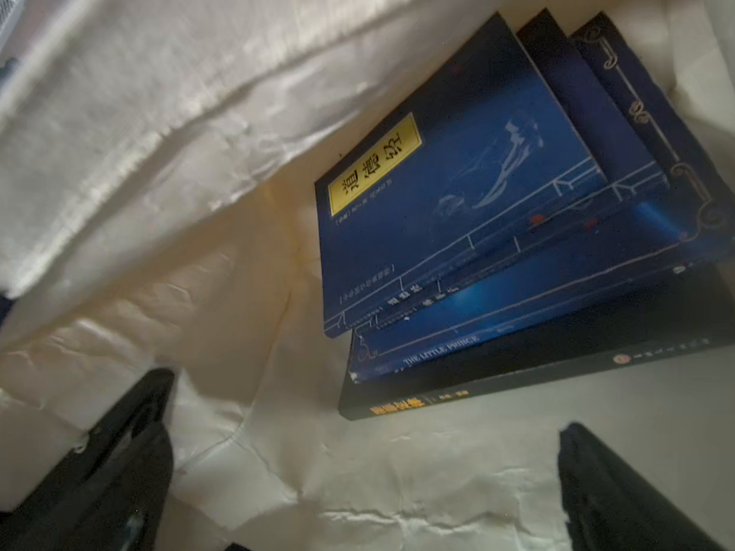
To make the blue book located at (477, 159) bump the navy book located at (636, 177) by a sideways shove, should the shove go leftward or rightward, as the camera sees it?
Rightward.
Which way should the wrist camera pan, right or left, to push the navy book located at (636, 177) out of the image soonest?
Left.
